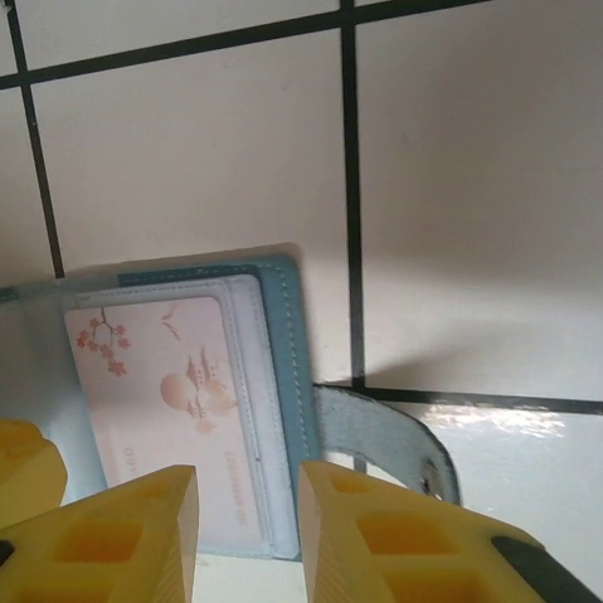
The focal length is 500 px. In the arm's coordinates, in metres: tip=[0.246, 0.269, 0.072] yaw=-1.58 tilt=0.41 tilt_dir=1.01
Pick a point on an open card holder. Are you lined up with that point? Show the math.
Open card holder: at (285, 377)
Going straight down, the gripper lands at: (317, 371)
Error right in the image ≈ -0.010 m
Error up in the image ≈ -0.002 m
Image right, in the arm's axes = (cos(yaw), sin(yaw)) = (cos(-1.58), sin(-1.58)) = (-0.009, -1.000)
Image up, in the arm's axes = (-sin(yaw), cos(yaw)) = (1.000, -0.009)
Move = error right · image right + error up · image up = -0.010 · (-0.009, -1.000) + (-0.002) · (1.000, -0.009) = (-0.002, 0.010) m
Goal = tip + move = (0.246, 0.269) + (-0.002, 0.010) = (0.244, 0.279) m
Length of the move = √((-0.002)² + 0.010²) = 0.010 m
Lined up (within 0.02 m)? 0.010 < 0.02, so yes
